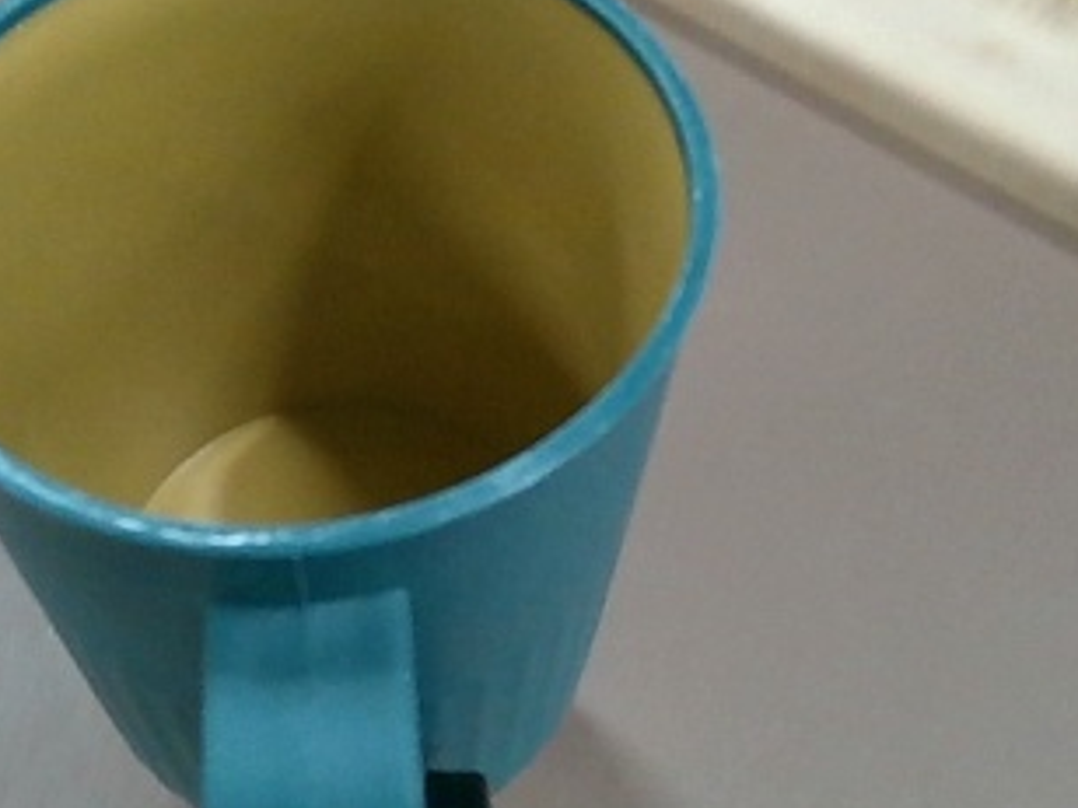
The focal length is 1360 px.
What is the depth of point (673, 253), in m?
0.134
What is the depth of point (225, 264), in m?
0.184
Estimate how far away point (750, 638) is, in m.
0.255
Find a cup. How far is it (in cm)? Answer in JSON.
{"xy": [288, 246], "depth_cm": 18.5}
